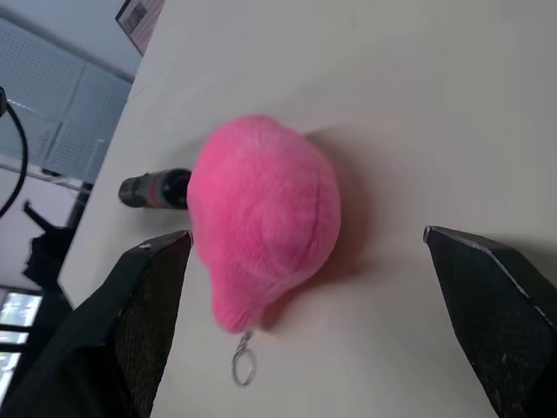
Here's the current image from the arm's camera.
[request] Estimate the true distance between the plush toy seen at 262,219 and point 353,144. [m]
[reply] 0.058 m
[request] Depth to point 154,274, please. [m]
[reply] 0.073 m
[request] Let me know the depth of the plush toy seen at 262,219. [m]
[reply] 0.119 m
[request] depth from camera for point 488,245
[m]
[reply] 0.074 m
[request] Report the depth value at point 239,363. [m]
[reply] 0.173 m
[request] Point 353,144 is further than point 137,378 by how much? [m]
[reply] 0.085 m
